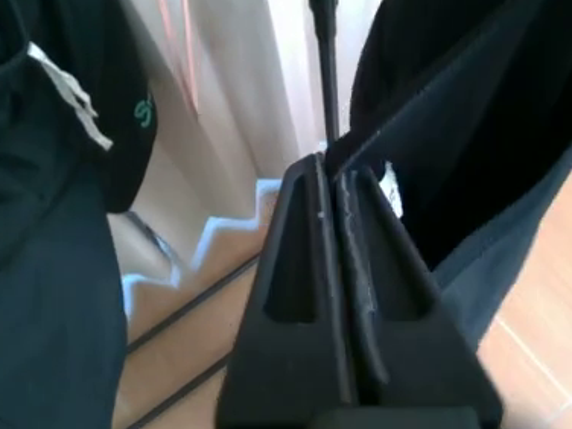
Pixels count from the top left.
**Question:** Depth estimate for pixel (22, 324), please. (Unit: mm) Roughly is fine. Answer in a sentence.
**Answer:** It's about 472 millimetres away.

**Question:** When you look at this photo, can you tell me which of the two, pixel (113, 192) or pixel (519, 320), is positioned farther away from the camera that took it? Answer in a sentence.
**Answer:** Pixel (519, 320) is the farther one.

**Question:** please estimate depth for pixel (212, 256)
(Unit: mm) Roughly is fine. Tell me briefly.
**Answer:** Roughly 1343 millimetres from the viewpoint.

